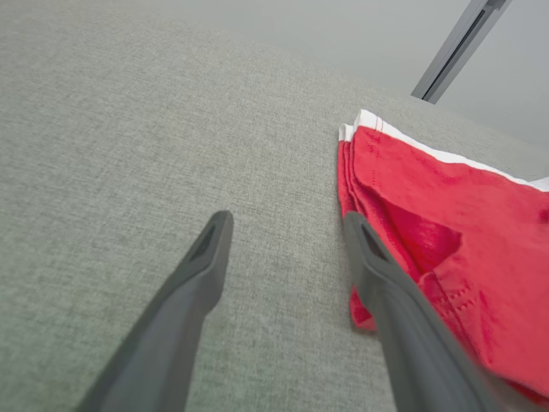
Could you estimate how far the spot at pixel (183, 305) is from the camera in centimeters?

7.2 cm

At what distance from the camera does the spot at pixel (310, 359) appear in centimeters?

11.4 cm

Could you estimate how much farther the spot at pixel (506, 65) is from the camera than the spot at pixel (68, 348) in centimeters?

46.1 cm

